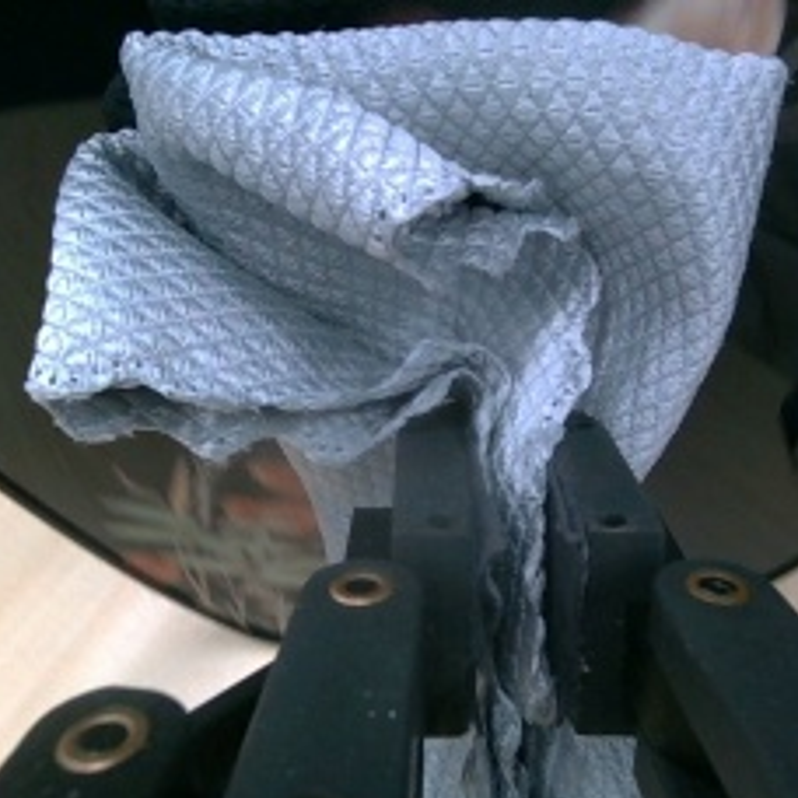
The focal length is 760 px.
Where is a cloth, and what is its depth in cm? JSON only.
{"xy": [411, 218], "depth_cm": 7.6}
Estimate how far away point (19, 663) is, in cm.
21.8
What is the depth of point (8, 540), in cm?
23.5
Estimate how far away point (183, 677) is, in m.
0.218
